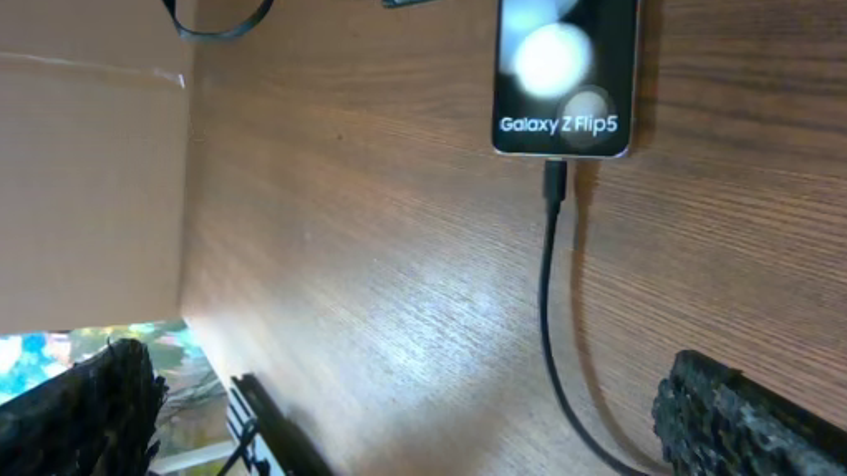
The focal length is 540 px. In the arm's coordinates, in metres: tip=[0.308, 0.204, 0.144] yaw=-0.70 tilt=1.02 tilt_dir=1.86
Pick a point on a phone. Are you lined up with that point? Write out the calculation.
Phone: at (569, 19)
Spot straight below the gripper: (773, 293)
Error right in the image ≈ -0.076 m
Error up in the image ≈ 0.115 m
Image right, in the arm's axes = (cos(yaw), sin(yaw)) = (cos(-0.70), sin(-0.70)) = (0.765, -0.644)
Image up, in the arm's axes = (-sin(yaw), cos(yaw)) = (0.644, 0.765)
Move = error right · image right + error up · image up = -0.076 · (0.765, -0.644) + 0.115 · (0.644, 0.765) = (0.016, 0.137) m
Target = tip + move = (0.308, 0.204) + (0.016, 0.137) = (0.324, 0.341) m
Distance to move = √(0.016² + 0.137²) = 0.138 m
Lined up (within 0.02 m)? 0.138 ≥ 0.02, so no
